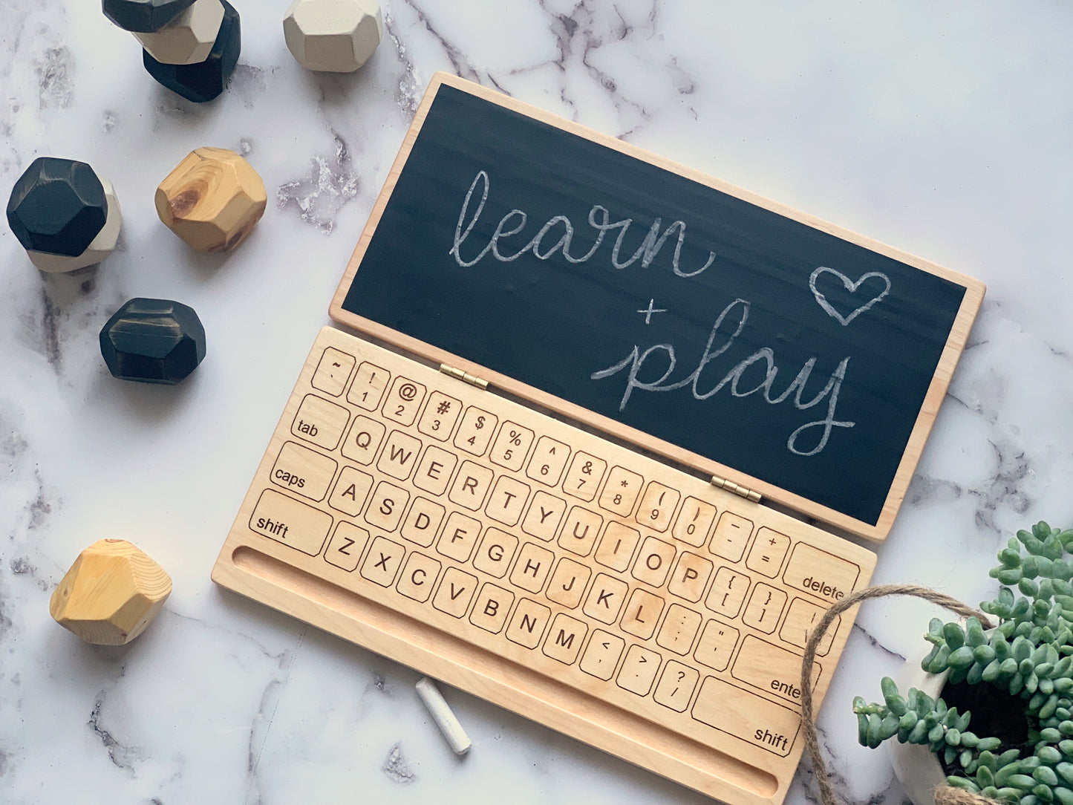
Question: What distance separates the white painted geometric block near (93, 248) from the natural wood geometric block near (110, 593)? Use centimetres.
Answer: 17.1 centimetres

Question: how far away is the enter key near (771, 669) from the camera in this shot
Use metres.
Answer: 0.515 metres

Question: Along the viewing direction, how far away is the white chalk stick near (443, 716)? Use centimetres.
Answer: 52.0 centimetres

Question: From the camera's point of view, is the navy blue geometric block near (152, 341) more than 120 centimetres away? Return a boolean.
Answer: false

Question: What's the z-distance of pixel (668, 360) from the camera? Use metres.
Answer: 0.530 metres

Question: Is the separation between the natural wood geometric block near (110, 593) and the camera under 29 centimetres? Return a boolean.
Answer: false

